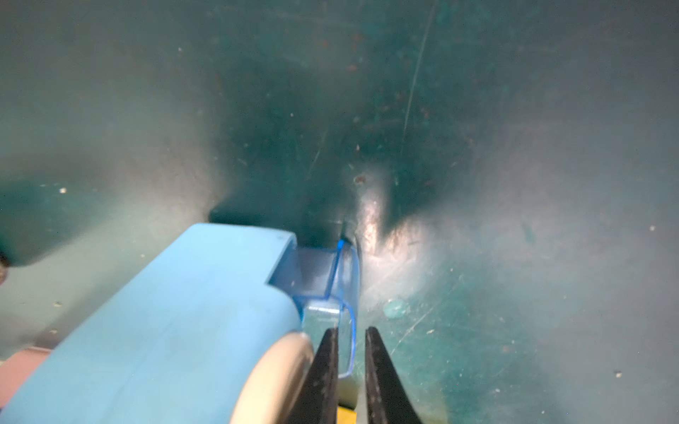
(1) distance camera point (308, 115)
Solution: 8.6 cm from the camera.
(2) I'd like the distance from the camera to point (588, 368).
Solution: That's 12.9 cm.
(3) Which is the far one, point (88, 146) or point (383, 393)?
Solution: Point (88, 146), I'd say.
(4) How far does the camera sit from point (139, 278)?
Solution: It's 8.9 cm away.
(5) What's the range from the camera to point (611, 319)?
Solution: I'd say 11.0 cm.
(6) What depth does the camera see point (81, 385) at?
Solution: Roughly 6.3 cm from the viewpoint.
